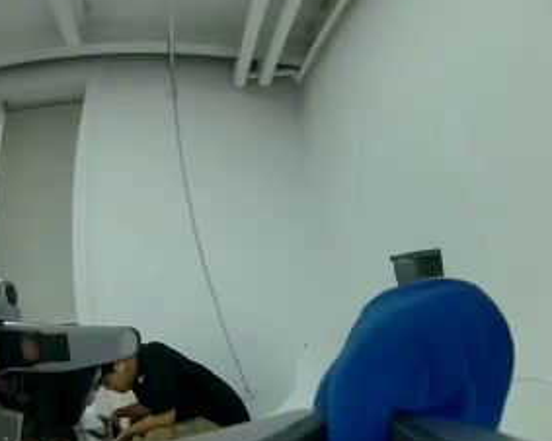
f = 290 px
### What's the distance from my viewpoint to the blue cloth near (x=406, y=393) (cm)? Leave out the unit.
8

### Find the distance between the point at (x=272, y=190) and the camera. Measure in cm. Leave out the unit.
201

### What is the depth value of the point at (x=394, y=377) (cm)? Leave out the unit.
9

